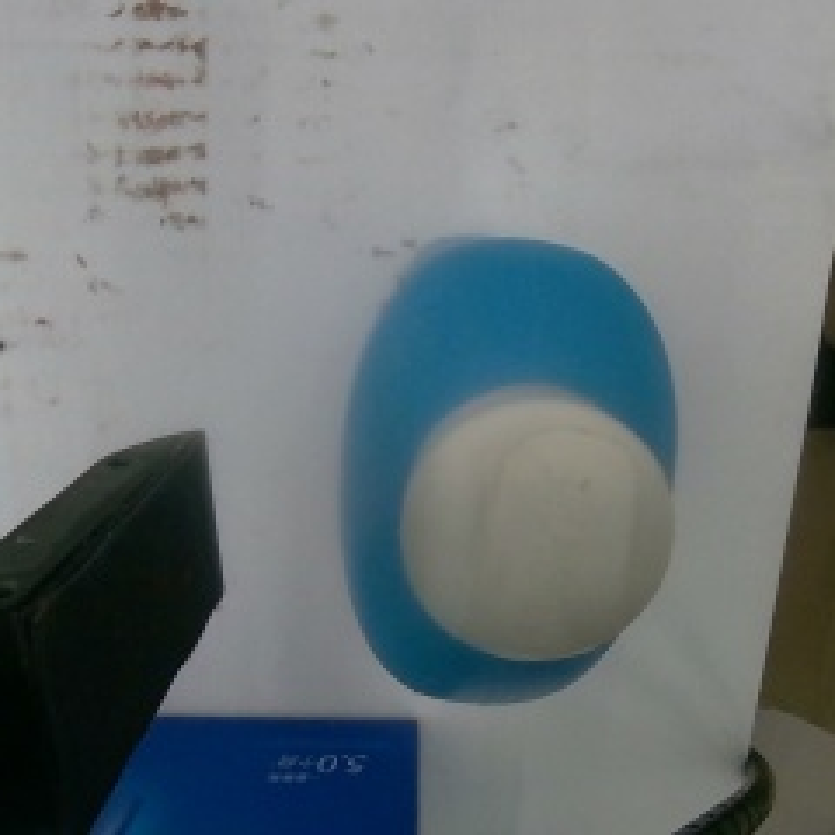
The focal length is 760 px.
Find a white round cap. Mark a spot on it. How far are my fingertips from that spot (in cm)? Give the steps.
Where the fingertips would meet: pixel (523, 469), depth ~ 11.4 cm
White round cap: pixel (541, 551), depth ~ 8.1 cm
Ahead = object depth - fingertip depth = 8.1 - 11.4 = -3.3 cm
Right of the fingertips ~ -0.1 cm
Down from the fingertips ~ 0.7 cm
Total distance = sqrt(ahead**2 + right**2 + down**2) = sqrt((-3.3)**2 + (-0.1)**2 + 0.7**2) = 3.4 cm
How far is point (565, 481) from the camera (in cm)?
7.9
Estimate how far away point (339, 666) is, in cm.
29.5
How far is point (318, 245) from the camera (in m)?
0.26
